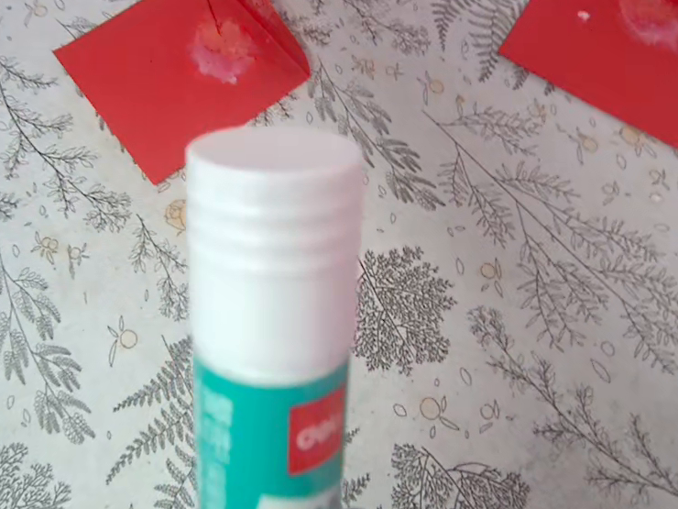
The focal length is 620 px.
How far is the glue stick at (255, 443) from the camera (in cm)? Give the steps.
Physical span ≈ 1.7 cm
Endpoints: (197, 443), (342, 443)
Span in pixels = 342 − 197 = 145 px
Depth = focal length × physical span / span in pixels = 620 × 1.7 / 145 = 7.3 cm
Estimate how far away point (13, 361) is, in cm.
27.0
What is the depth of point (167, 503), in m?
0.244
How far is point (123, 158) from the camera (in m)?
0.321
